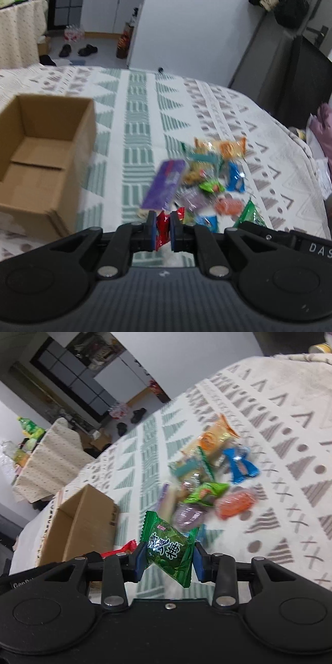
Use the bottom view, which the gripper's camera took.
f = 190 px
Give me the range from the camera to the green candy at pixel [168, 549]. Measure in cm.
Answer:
13.1
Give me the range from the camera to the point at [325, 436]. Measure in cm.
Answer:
19.4
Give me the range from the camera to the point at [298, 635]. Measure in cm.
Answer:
3.2
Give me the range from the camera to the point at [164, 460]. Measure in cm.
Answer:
42.5
